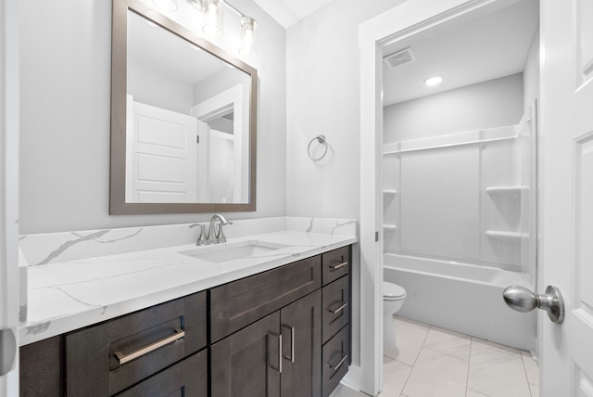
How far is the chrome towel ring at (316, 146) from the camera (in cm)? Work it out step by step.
Endpoints: (318, 135), (318, 161)
True span ~ 17.8 cm
Span in pixels = 161 - 135 = 26 px
Focal length ~ 260 px
Distance = focal length * true span / span in pixels = 260 * 17.8 / 26 = 178.0 cm
